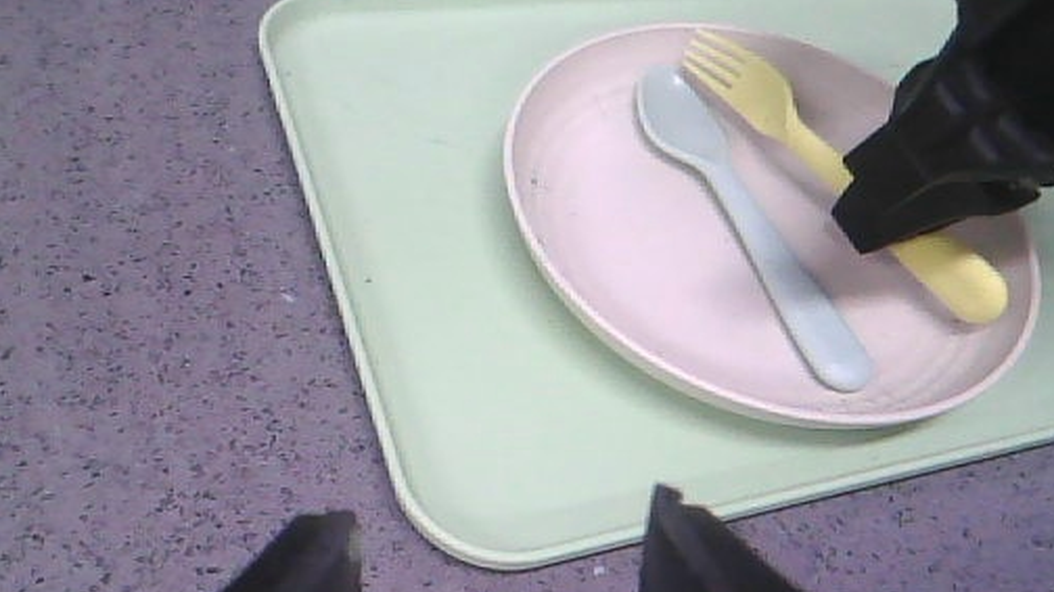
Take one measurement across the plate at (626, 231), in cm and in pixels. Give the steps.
Actual size ~ 19.3 cm
Opposite edges: (520, 103), (1019, 353)
Size in pixels = sqrt((1019 - 520)**2 + (353 - 103)**2) = 558 px
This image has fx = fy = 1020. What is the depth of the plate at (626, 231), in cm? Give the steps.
Distance from the camera = focal length * actual size / size in pixels = 1020 * 19.3 / 558 = 35.3 cm
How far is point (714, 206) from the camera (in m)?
0.398
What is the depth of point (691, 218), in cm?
39.2
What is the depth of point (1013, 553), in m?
0.330
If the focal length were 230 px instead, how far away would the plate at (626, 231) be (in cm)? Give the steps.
Distance from the camera = focal length * actual size / size in pixels = 230 * 19.3 / 558 = 8.0 cm
